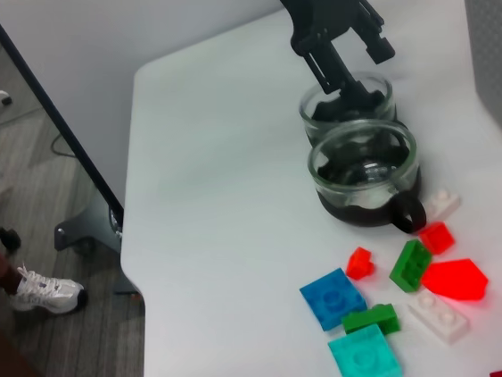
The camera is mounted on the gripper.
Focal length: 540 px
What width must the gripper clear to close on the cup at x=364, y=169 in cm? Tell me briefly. roughly 7.0 centimeters
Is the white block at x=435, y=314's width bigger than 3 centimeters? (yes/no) no
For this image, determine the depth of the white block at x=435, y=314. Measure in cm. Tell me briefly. Depth: 31.9 centimeters.
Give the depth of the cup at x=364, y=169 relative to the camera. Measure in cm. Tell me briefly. Close to 40.6 centimeters.
